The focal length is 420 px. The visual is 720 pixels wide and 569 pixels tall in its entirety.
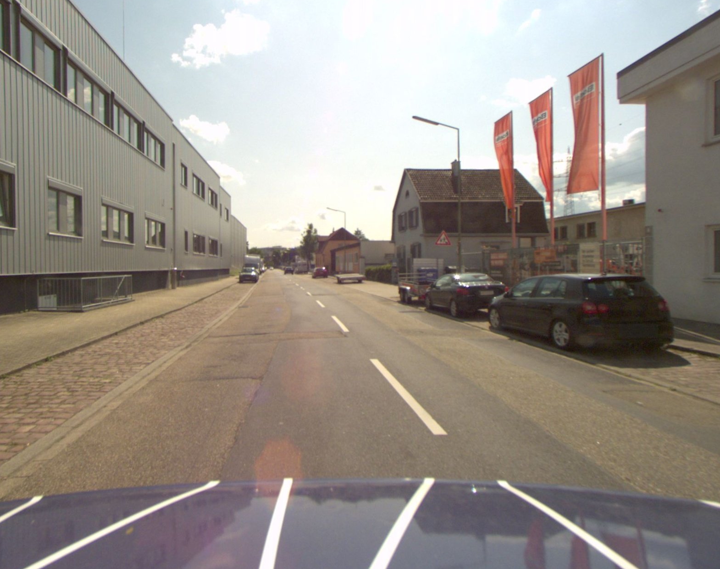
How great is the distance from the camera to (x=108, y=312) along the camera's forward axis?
13.0 metres

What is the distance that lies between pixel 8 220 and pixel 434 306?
13.8 metres

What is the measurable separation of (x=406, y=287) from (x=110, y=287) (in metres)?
12.0

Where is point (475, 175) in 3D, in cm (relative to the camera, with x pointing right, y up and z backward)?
(975, 971, -3920)

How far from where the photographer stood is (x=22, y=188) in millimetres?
10663

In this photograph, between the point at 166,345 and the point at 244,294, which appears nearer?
the point at 166,345

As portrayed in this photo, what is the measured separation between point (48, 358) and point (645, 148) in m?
14.1

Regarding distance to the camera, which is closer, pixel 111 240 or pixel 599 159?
pixel 599 159

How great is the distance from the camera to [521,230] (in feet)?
120

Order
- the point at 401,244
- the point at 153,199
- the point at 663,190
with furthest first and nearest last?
1. the point at 401,244
2. the point at 153,199
3. the point at 663,190

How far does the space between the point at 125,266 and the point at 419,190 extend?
25351 millimetres

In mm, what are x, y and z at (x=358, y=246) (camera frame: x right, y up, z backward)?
(-589, 4223, -47276)

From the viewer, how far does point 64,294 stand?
38.2 ft

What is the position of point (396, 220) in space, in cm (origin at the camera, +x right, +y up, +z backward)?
(317, 652, -4355)

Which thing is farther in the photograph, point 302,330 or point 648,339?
point 302,330

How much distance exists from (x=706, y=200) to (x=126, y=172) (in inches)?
791

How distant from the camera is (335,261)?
64.3 metres

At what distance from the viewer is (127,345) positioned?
28.5 ft

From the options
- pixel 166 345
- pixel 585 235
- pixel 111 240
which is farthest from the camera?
pixel 585 235

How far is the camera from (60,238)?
496 inches

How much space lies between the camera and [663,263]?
11.2 metres

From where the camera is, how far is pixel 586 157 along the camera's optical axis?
1456 centimetres

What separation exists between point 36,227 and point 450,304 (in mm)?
13091
